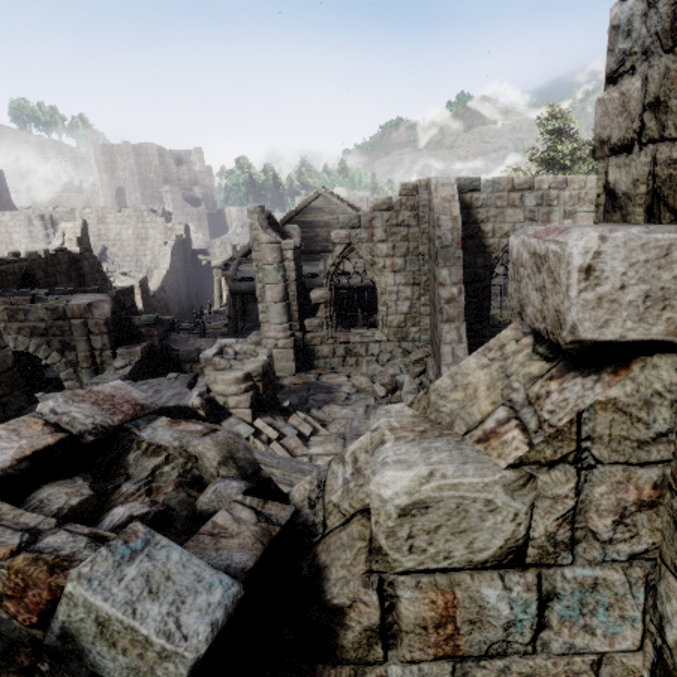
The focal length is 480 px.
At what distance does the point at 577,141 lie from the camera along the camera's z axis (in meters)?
21.8

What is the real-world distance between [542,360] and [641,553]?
91 cm

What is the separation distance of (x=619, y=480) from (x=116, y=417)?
2.42 m

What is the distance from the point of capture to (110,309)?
636 inches

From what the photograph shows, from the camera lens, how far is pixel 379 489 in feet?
6.05

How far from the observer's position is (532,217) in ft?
49.0

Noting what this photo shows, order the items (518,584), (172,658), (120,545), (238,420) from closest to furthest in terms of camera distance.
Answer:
1. (172,658)
2. (120,545)
3. (518,584)
4. (238,420)

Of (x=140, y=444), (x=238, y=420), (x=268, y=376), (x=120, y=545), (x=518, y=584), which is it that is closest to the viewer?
(x=120, y=545)

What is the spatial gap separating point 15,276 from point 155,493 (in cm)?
2200

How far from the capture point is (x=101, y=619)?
1504mm

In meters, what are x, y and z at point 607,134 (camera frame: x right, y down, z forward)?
(1.30, -0.98, 2.20)

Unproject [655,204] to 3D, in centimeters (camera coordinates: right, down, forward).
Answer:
(129, -55, 183)

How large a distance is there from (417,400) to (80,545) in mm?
1546

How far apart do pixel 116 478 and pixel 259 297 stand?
45.6ft

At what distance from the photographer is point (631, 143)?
1986 mm

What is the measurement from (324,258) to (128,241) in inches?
896

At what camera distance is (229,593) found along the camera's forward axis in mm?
1663

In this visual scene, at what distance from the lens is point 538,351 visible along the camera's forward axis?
84.3 inches

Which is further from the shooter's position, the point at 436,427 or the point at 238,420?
the point at 238,420

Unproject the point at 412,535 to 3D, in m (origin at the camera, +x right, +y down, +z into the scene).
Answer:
(0.31, 0.79, 1.88)

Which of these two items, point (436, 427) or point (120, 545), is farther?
point (436, 427)

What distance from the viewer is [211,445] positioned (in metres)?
2.64

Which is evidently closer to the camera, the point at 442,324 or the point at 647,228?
the point at 647,228
